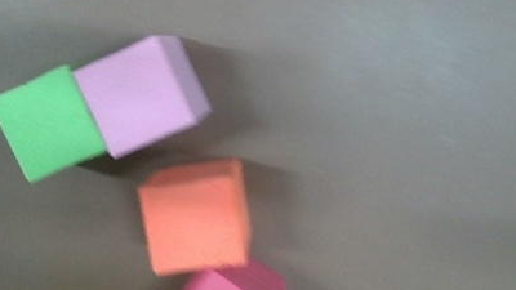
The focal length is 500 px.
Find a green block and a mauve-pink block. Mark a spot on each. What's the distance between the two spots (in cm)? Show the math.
Green block: at (44, 119), depth ≈ 32.1 cm
Mauve-pink block: at (142, 90), depth ≈ 31.2 cm
Offset in the image plane ≈ 6.8 cm
Depth offset = 32.1 - 31.2 = 0.9 cm
Straight-line distance = sqrt(offset in the image plane^2 + depth offset^2) = sqrt(6.8^2 + 0.9^2) = 6.9 cm
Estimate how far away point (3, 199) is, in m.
0.39
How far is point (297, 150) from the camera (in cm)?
37.3
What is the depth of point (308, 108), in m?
0.37
